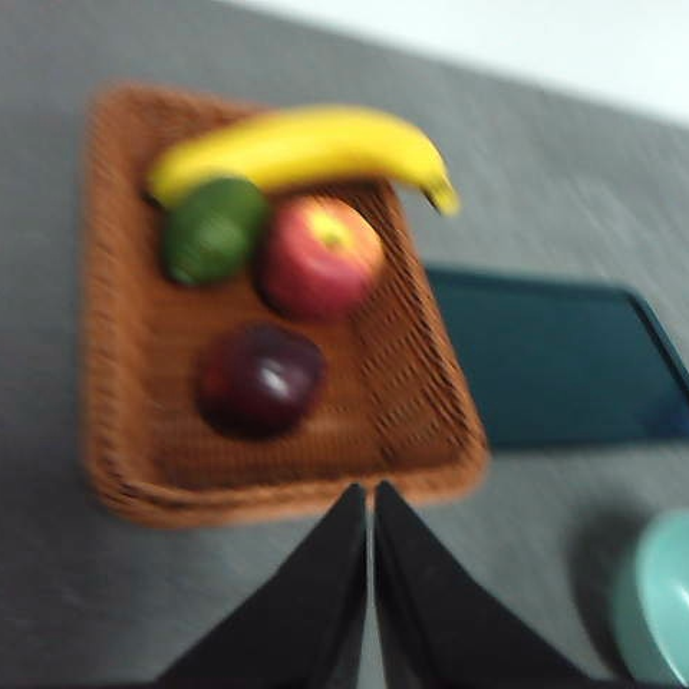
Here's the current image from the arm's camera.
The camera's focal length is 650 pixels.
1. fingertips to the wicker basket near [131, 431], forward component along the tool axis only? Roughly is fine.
The wicker basket near [131, 431] is 16 cm ahead.
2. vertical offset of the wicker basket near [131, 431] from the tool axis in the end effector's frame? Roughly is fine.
Shift 7 cm down.
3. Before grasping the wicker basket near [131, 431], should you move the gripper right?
No.
